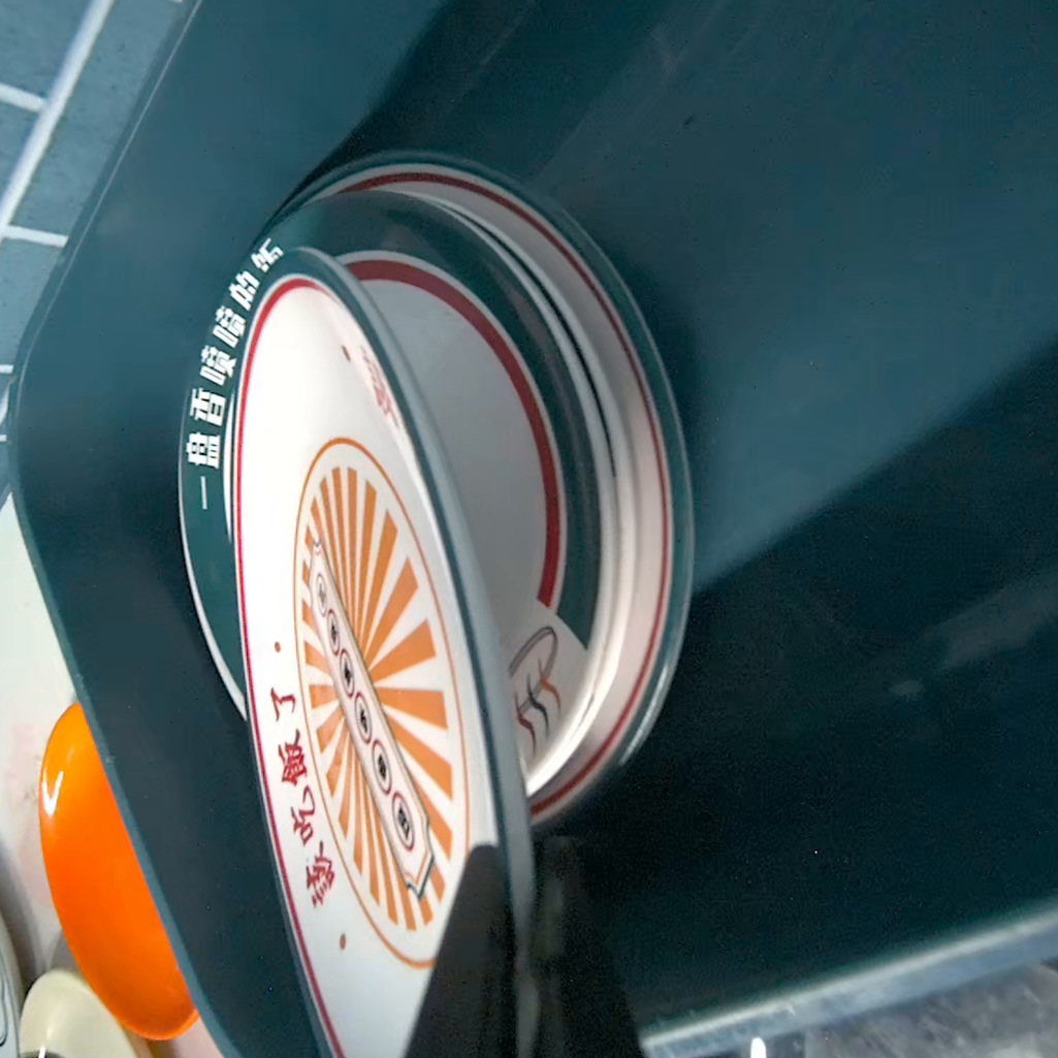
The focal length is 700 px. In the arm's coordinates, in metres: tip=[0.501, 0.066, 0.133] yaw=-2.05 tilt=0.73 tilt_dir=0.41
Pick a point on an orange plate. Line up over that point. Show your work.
Orange plate: pixel (114, 927)
Spot straight below the gripper: (741, 670)
Error right in the picture ≈ -0.313 m
Error up in the picture ≈ -0.173 m
Picture right, in the arm's axes = (cos(yaw), sin(yaw)) = (cos(-2.05), sin(-2.05)) = (-0.461, -0.887)
Picture up, in the arm's axes = (-sin(yaw), cos(yaw)) = (0.887, -0.461)
Move = error right * picture right + error up * picture up = -0.313 * (-0.461, -0.887) + (-0.173) * (0.887, -0.461) = (-0.009, 0.357) m
Target = tip + move = (0.501, 0.066) + (-0.009, 0.357) = (0.492, 0.423) m
Length of the move = sqrt((-0.009)^2 + 0.357^2) = 0.357 m
Lined up to begin with (within 0.02 m)? 0.357 >= 0.02, so no
